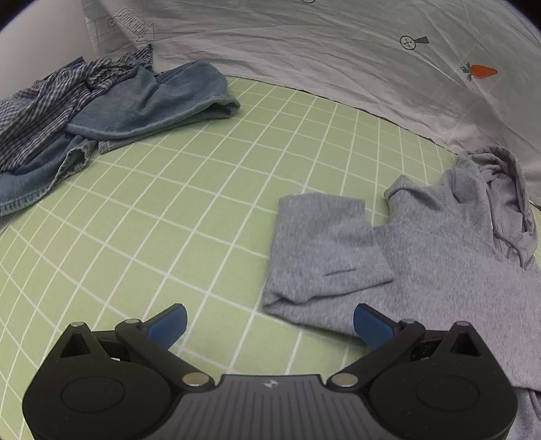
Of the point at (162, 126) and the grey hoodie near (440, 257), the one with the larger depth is the point at (162, 126).
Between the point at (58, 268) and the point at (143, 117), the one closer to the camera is the point at (58, 268).
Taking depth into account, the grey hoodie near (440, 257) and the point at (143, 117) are 38.6 cm apart.
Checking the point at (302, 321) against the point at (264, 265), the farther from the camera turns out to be the point at (264, 265).
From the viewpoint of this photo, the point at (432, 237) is 21.0 cm away.
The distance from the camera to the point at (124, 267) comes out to 19.4 cm.
